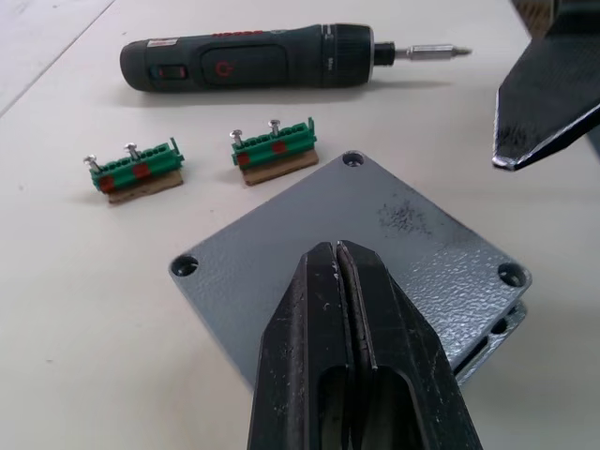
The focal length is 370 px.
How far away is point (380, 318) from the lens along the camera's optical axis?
6.6 cm

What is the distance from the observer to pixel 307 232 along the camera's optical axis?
4.65 inches

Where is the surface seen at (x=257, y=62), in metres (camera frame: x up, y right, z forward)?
(0.105, -0.029, 0.239)

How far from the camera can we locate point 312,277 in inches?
3.12

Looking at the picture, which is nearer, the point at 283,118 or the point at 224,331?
the point at 224,331

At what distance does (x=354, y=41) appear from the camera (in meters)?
0.23

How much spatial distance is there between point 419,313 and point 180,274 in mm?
72

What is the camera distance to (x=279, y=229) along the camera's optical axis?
0.12 metres

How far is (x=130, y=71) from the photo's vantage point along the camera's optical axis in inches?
9.62

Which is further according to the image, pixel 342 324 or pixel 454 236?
pixel 454 236

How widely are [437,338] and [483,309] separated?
4.0 cm

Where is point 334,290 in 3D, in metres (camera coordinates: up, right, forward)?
(-0.013, 0.007, 0.074)

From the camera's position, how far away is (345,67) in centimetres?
23.9

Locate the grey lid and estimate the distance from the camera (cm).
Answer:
(395, 226), 11.8 cm

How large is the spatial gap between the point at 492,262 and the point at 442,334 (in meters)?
0.03

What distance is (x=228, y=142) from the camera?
22.9cm

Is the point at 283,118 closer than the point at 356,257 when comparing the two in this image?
No

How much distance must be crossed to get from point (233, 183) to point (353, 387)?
0.16 m
